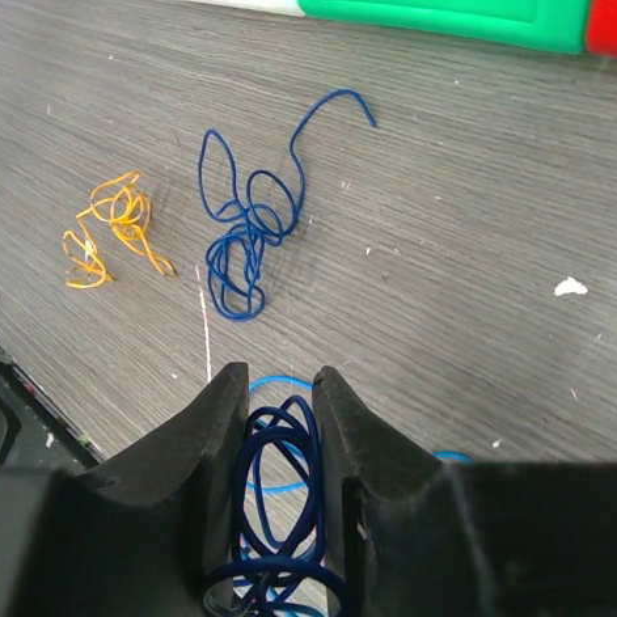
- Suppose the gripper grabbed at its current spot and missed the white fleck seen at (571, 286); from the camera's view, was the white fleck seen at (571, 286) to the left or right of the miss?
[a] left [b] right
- [b] right
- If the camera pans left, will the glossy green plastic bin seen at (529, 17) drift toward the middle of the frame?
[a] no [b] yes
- [a] no
